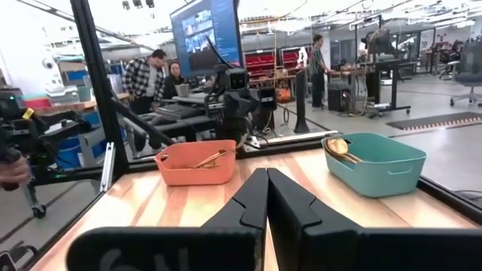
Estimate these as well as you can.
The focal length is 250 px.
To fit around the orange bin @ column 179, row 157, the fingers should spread 7.9 inches.
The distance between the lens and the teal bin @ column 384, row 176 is 17.9 inches.
